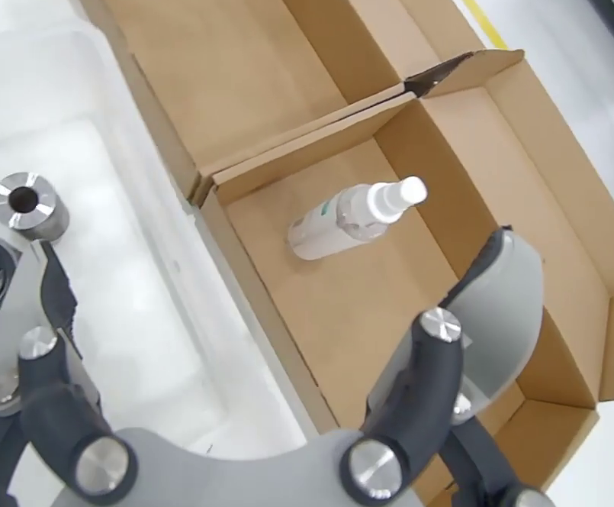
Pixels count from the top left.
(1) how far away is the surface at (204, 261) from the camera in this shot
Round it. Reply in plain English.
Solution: The camera sees the surface at (204, 261) at a depth of 20 centimetres.
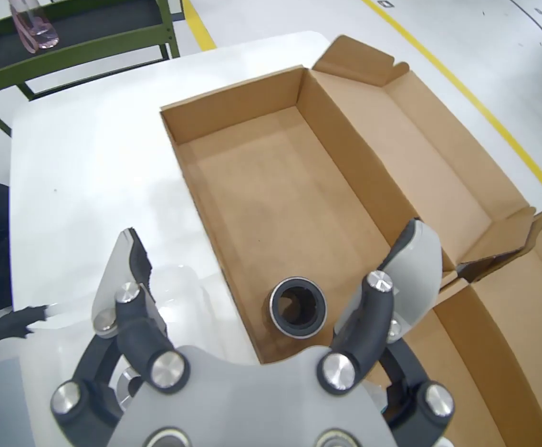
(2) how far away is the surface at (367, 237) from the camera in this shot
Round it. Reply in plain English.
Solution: The camera sees the surface at (367, 237) at a depth of 30 centimetres.
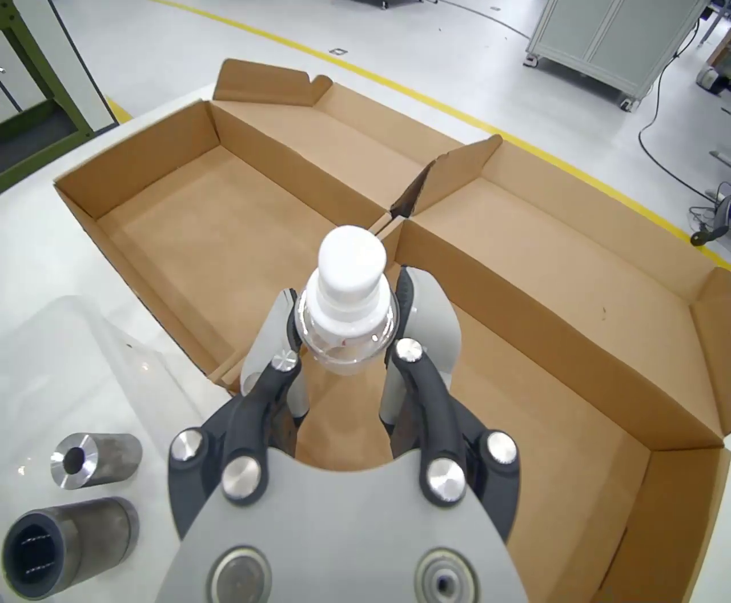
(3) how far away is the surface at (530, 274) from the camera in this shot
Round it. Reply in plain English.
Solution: The camera sees the surface at (530, 274) at a depth of 24 centimetres.
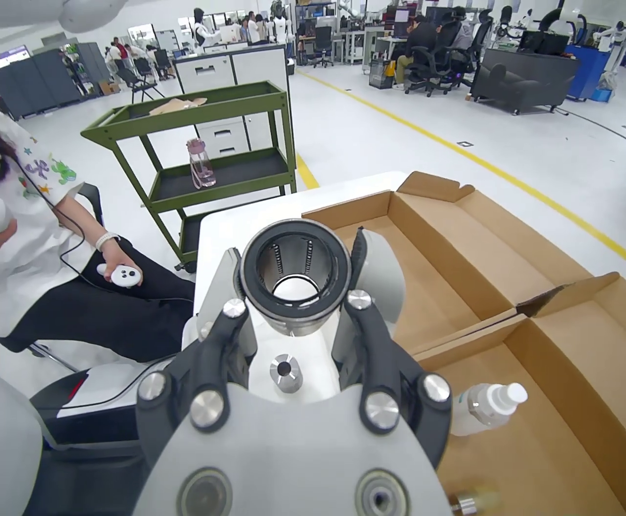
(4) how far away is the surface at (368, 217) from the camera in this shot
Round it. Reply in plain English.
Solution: The camera sees the surface at (368, 217) at a depth of 54 centimetres.
